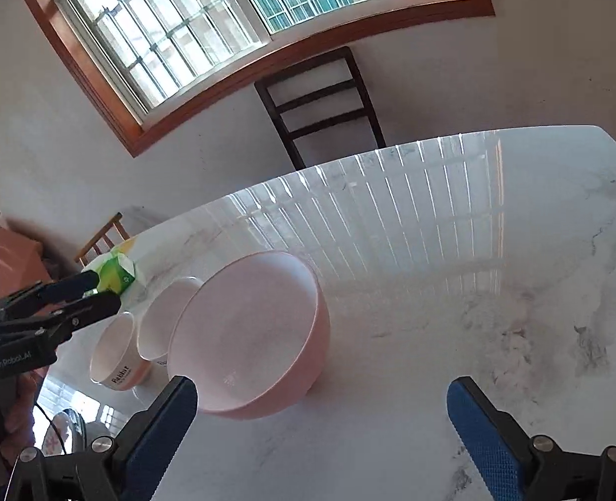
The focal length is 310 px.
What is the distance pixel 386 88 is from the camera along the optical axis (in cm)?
90.6

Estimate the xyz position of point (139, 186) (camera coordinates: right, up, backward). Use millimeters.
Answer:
(-839, 343, -1347)

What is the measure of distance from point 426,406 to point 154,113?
4.795 feet

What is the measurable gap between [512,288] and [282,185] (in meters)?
0.423

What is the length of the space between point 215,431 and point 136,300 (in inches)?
14.85

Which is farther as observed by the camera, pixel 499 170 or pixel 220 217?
pixel 220 217

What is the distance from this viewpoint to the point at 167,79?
3.770 feet

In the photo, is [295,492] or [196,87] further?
[196,87]

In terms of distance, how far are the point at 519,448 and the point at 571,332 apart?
204 millimetres

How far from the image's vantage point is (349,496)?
0.171 metres

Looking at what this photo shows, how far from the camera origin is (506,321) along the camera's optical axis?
0.702 ft

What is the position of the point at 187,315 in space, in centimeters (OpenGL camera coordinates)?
(-11.5, -5.8, -27.0)

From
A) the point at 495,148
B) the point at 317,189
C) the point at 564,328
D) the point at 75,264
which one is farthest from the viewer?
the point at 75,264

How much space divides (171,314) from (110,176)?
4.489ft

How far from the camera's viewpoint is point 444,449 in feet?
0.555

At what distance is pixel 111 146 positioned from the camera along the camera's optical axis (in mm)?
1190

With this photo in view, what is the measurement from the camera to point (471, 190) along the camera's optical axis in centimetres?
33.9

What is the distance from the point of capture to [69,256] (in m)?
1.856

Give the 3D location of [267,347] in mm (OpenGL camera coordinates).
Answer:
(-41, -95, -291)

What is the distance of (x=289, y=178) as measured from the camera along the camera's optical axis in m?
0.566

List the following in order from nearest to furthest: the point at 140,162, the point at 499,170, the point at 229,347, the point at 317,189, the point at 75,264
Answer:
the point at 229,347
the point at 499,170
the point at 317,189
the point at 140,162
the point at 75,264

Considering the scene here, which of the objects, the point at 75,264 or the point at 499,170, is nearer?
the point at 499,170

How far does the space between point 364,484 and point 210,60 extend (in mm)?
1413
